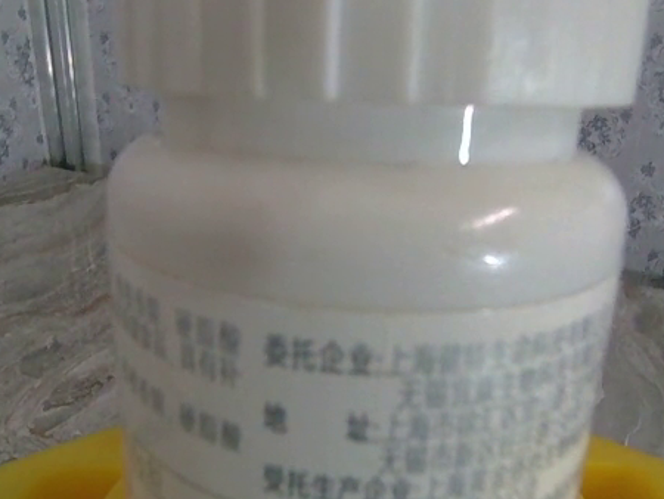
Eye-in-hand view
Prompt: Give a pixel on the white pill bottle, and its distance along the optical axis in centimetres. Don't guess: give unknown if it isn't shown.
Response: x=368, y=310, 5 centimetres

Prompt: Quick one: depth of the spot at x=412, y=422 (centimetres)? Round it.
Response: 5

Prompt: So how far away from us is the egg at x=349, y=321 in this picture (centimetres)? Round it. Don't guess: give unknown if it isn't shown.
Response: unknown

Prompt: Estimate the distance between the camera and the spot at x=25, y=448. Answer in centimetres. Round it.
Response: 30

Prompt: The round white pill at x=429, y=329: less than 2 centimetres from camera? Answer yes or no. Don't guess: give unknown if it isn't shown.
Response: unknown

